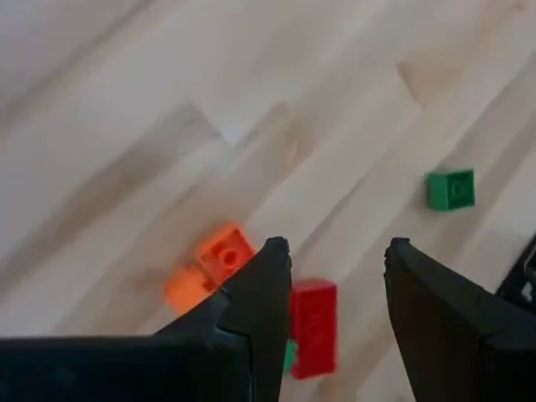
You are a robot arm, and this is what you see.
(1) After a vertical flip (top swapped with bottom), which half of the image would the small green block near column 450, row 184 be in, right or left?
Solution: right
(2) If I exchange the positions of the small green block near column 450, row 184 and the orange block near column 190, row 286, which way does the orange block near column 190, row 286 travel in this photo, right or left?
Solution: right
(3) Would it be wrong to deny that the red block near column 314, row 292 is to the left of the orange block near column 190, row 286, from the camera's perspective?
Solution: no
